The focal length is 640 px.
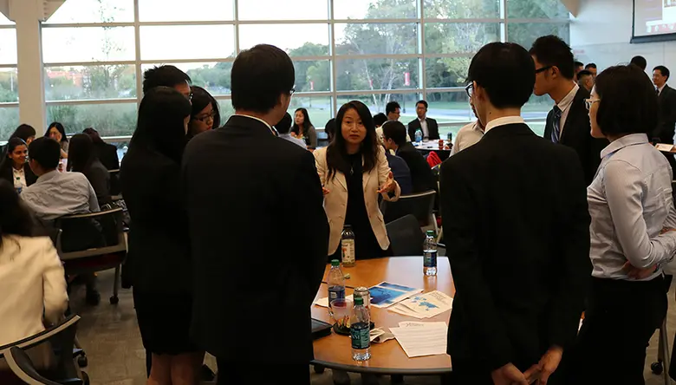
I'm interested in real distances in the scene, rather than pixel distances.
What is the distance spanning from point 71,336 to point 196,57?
33.0ft

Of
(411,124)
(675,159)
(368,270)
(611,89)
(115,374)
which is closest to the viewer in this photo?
(611,89)

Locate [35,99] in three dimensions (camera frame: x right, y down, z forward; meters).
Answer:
(-5.26, -1.62, 11.16)

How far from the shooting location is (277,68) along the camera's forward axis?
5.82 feet

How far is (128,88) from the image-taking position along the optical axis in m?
11.6

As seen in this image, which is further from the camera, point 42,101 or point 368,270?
point 42,101

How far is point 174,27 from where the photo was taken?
1161cm

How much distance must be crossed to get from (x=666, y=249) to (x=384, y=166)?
5.85 feet

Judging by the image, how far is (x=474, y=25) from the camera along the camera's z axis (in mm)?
12781

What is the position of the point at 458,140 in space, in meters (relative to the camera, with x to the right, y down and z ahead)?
(0.77, -0.34, 4.10)

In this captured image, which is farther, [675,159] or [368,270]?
[675,159]

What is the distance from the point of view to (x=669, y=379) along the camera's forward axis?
3.40 meters

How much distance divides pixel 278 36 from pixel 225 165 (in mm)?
10762

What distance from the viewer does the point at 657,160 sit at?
2.25 metres

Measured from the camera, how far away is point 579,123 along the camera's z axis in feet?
10.3

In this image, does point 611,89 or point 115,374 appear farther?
point 115,374

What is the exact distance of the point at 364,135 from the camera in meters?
3.70

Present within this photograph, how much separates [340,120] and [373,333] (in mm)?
1746

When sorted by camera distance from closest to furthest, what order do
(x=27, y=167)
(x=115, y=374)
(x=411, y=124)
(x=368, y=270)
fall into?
1. (x=368, y=270)
2. (x=115, y=374)
3. (x=27, y=167)
4. (x=411, y=124)

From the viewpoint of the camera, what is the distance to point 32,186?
15.2 feet

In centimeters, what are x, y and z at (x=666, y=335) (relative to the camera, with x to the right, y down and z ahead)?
(169, 74, 331)

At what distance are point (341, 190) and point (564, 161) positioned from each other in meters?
2.04

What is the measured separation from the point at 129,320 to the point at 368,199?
224cm
